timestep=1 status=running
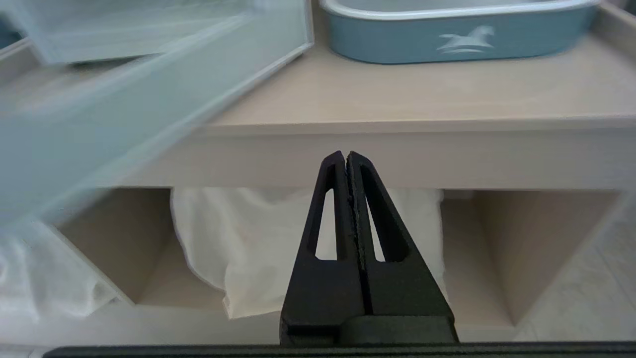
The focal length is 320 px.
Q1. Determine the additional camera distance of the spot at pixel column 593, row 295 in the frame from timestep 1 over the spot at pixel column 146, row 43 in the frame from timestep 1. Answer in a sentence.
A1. The spot at pixel column 593, row 295 in the frame from timestep 1 is 58 centimeters farther back.

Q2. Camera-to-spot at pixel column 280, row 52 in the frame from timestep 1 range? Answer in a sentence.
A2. Its depth is about 39 centimeters.

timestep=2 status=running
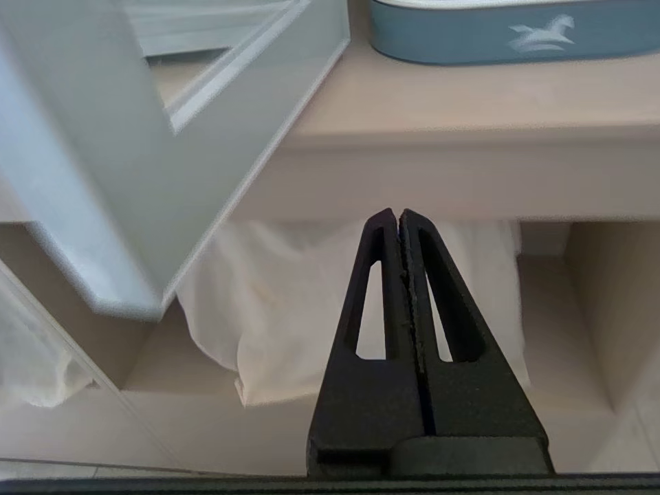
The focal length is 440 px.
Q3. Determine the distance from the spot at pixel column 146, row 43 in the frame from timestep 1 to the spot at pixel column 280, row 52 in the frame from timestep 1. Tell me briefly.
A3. About 21 centimeters apart.

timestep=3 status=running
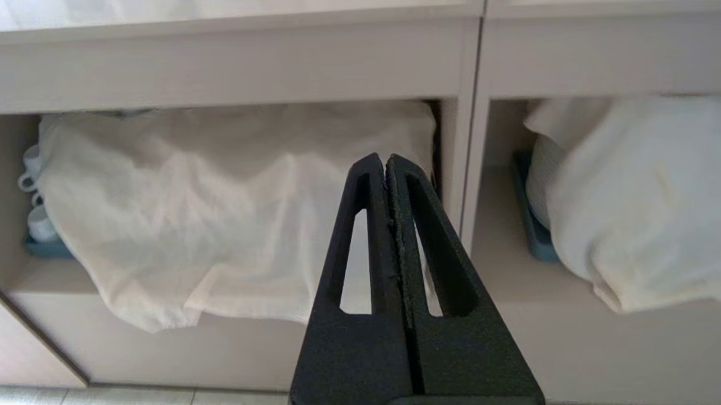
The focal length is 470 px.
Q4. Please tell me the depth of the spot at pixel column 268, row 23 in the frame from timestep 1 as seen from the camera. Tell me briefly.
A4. Close to 36 centimeters.

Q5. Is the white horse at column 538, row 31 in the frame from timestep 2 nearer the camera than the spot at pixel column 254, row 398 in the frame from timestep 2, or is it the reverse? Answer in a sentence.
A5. I'd say the white horse at column 538, row 31 in the frame from timestep 2.

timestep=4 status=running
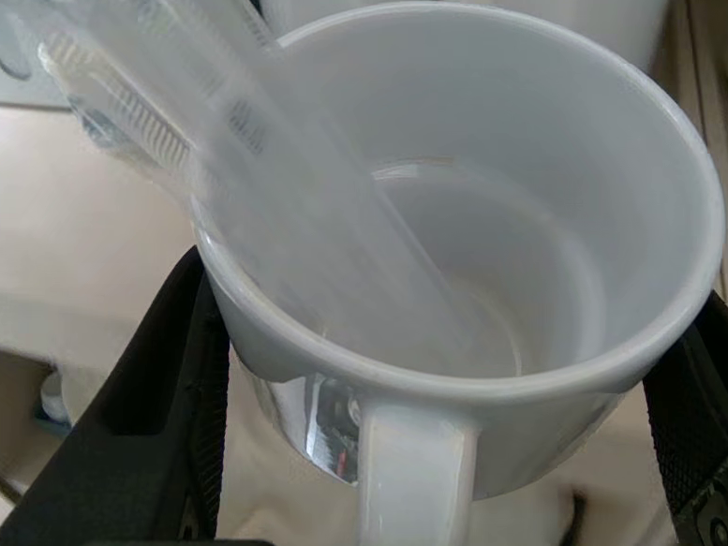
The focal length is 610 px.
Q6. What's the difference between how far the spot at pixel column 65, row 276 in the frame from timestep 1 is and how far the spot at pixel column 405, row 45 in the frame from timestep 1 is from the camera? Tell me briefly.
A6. Approximately 36 centimeters.

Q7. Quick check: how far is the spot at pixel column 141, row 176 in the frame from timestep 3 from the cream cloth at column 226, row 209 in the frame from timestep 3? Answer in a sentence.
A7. I'd say 17 centimeters.

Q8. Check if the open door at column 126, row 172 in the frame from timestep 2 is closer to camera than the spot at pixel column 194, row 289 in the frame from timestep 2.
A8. yes

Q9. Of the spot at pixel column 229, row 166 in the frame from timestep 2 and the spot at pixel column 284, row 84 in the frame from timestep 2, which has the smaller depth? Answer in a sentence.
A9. The spot at pixel column 229, row 166 in the frame from timestep 2 is closest.

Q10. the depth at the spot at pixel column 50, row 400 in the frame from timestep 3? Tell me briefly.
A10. Roughly 112 centimeters.

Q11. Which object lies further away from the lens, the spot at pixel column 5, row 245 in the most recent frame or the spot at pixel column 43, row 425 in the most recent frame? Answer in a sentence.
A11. The spot at pixel column 43, row 425 in the most recent frame is more distant.

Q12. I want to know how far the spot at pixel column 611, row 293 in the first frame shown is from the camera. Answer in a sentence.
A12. The spot at pixel column 611, row 293 in the first frame shown sits about 103 centimeters away.

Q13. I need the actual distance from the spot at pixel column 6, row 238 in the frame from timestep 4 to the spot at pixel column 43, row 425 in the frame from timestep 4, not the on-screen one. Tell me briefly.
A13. Just about 54 centimeters.

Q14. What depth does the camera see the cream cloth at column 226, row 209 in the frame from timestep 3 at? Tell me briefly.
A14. Estimated at 78 centimeters.

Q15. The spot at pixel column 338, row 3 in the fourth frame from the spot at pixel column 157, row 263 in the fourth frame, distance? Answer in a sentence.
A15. That's roughly 30 centimeters.

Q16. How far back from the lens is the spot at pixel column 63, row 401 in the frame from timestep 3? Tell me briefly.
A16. Estimated at 111 centimeters.

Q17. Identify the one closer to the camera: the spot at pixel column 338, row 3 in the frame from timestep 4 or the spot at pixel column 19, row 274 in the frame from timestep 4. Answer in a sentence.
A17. It looks like the spot at pixel column 19, row 274 in the frame from timestep 4 is nearer.

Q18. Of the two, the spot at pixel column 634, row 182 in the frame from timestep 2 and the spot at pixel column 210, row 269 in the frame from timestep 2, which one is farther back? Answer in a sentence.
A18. I think the spot at pixel column 210, row 269 in the frame from timestep 2.

